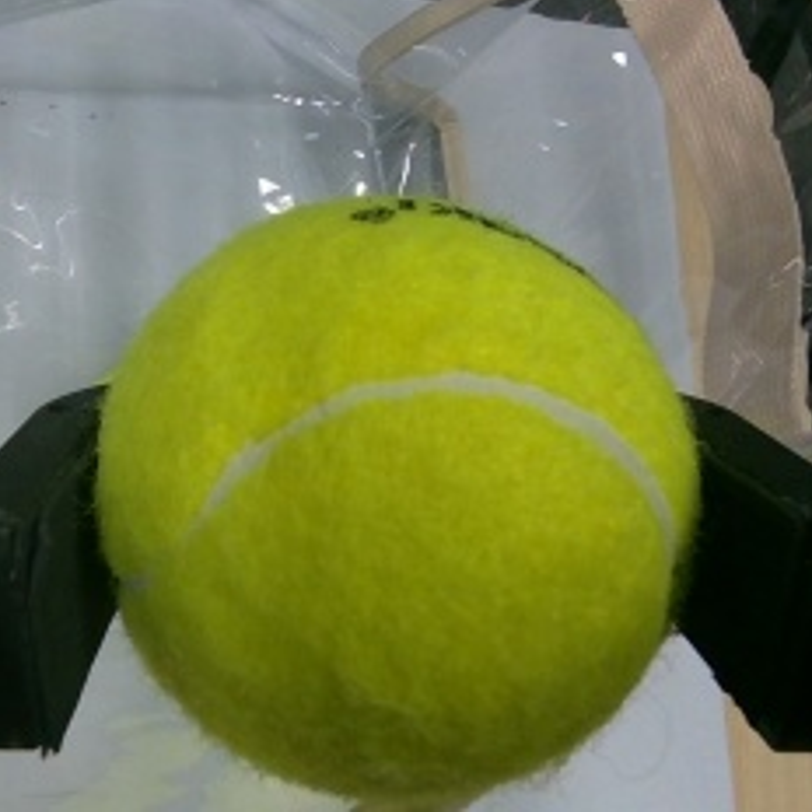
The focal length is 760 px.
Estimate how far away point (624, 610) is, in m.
0.067
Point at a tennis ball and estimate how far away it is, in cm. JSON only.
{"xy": [400, 453], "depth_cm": 6.3}
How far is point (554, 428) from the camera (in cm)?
6.5
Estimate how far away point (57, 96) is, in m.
0.302
